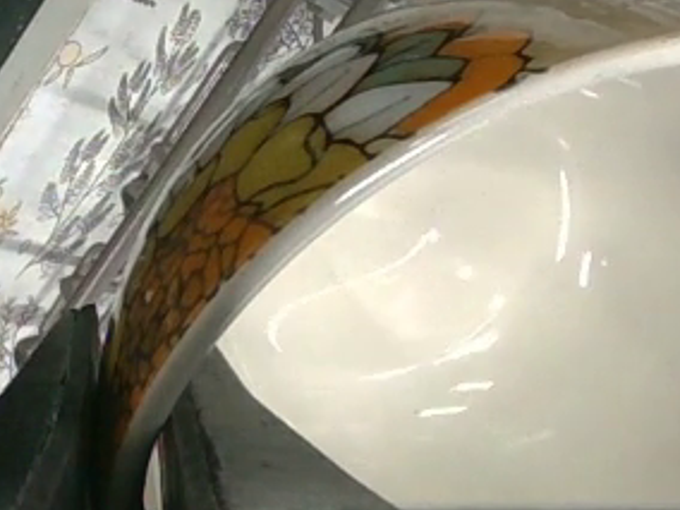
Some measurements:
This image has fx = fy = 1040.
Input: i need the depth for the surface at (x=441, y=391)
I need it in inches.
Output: Approx. 7.0 in.
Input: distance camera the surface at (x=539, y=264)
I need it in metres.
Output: Approx. 0.174 m.
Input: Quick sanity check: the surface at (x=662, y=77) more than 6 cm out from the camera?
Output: Yes.
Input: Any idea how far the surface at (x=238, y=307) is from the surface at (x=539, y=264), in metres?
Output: Approx. 0.087 m.
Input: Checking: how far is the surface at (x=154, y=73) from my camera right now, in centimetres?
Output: Approx. 32.7 cm.
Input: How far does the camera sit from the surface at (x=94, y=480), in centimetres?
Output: Approx. 8.1 cm.
